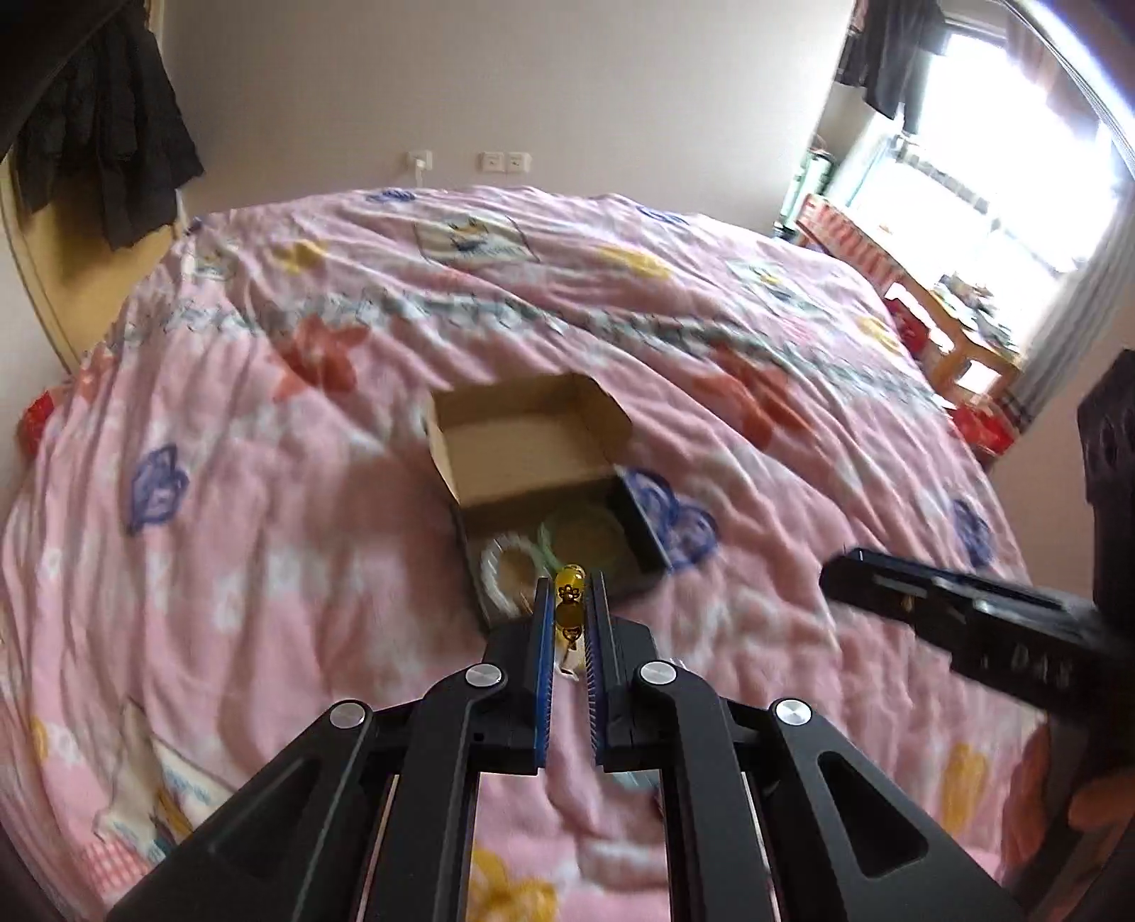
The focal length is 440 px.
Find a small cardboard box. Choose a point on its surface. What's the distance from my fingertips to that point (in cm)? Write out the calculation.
Where the fingertips would meet: pixel (564, 601), depth: about 13.1 cm
Small cardboard box: pixel (522, 450), depth: about 39.8 cm
Ahead = object depth - fingertip depth = 39.8 - 13.1 = 26.7 cm
Right of the fingertips: about -3.8 cm
Down from the fingertips: about -6.9 cm
Distance = sqrt(ahead^2 + right^2 + down^2) = sqrt(26.7^2 + (-3.8)^2 + (-6.9)^2) = 27.8 cm
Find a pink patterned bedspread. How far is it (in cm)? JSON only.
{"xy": [230, 549], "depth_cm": 30.4}
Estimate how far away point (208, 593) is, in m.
0.28
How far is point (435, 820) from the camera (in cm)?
4.4
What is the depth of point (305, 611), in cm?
29.6
